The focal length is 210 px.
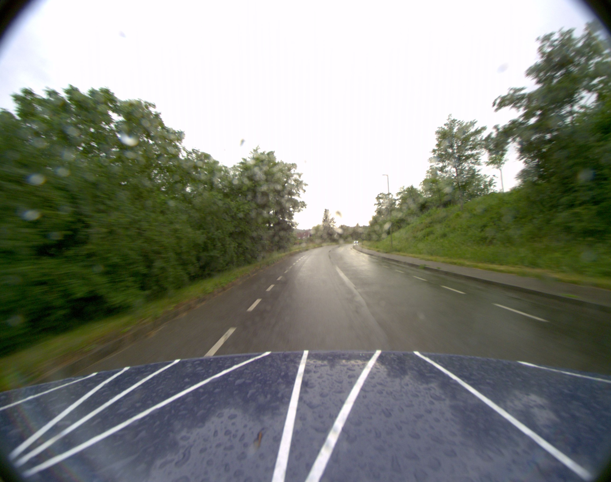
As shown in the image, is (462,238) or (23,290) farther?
(462,238)

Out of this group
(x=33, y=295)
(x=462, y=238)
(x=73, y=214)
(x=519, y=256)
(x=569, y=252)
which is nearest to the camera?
(x=33, y=295)

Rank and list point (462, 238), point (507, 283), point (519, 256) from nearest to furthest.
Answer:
point (507, 283) < point (519, 256) < point (462, 238)

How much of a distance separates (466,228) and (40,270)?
19.5m

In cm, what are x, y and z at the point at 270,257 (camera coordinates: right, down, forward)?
(-307, 124, 1836)

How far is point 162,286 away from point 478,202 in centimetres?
2717

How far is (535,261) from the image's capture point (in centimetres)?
850

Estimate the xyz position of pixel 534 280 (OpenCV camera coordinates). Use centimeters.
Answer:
(728, 118, 685)

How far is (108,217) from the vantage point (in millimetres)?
4948

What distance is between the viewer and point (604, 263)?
6.37 meters

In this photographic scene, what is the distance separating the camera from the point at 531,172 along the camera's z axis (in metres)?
9.76

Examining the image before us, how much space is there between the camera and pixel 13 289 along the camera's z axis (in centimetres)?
257

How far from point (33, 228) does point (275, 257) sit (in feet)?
49.9

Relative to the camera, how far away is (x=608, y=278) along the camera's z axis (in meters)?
6.01

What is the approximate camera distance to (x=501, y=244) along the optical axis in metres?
10.8

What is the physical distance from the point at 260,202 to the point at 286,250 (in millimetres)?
14708

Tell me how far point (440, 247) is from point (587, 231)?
26.6 feet

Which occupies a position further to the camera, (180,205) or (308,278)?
(180,205)

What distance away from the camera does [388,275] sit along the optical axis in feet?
31.9

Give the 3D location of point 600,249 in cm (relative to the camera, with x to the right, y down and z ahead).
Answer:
(1004, 20, 733)

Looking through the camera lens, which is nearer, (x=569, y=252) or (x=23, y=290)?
(x=23, y=290)

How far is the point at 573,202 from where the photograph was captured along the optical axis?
8533 millimetres

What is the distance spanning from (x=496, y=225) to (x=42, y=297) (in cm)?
1947
